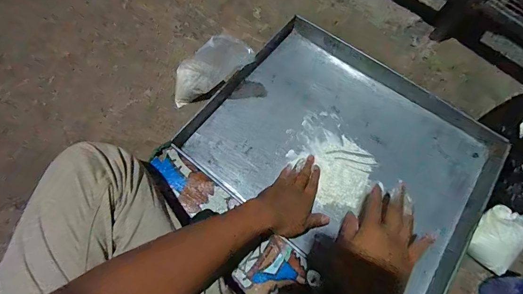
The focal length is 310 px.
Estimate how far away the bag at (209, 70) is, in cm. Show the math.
Edges: (174, 102), (248, 45)
True size ≈ 18.0 cm
Apparent size = √((248 - 174)² + (102 - 45)²) = 93 px
Distance from the camera = focal length × true size / apparent size = 310 × 18.0 / 93 = 60.0 cm
